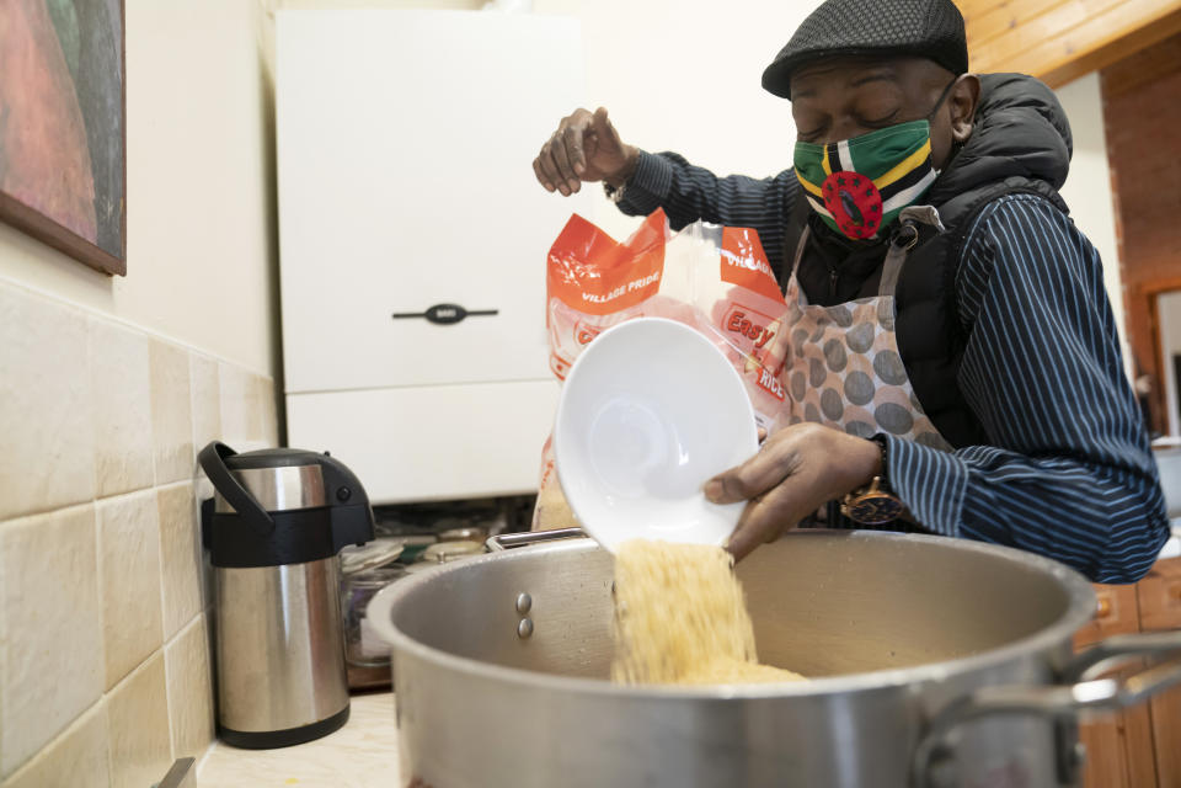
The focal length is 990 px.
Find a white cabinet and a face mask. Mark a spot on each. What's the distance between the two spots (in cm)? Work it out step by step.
White cabinet: pixel (420, 240), depth ~ 146.6 cm
Face mask: pixel (869, 175), depth ~ 96.3 cm
Difference in the image plane ~ 52.6 cm
Depth difference = 146.6 - 96.3 = 50.3 cm
Straight-line distance = sqrt(difference in the image plane**2 + depth difference**2) = sqrt(52.6**2 + 50.3**2) = 72.8 cm
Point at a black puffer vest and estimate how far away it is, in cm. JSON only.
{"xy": [931, 266], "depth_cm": 92.7}
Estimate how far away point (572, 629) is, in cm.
84.4
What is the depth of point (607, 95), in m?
1.823
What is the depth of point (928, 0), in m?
0.940
